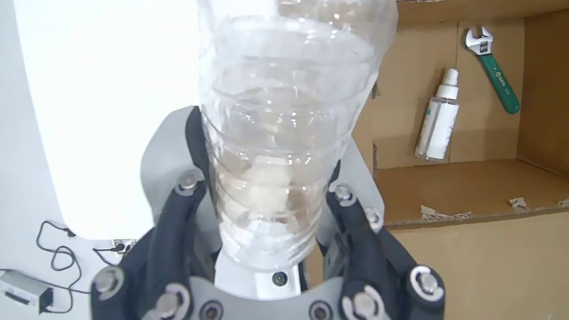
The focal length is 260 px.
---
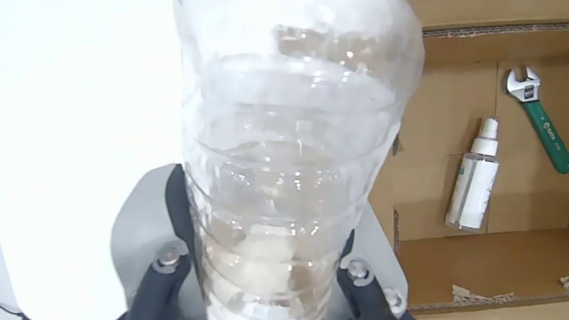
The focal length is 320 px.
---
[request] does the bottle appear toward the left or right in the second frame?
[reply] right
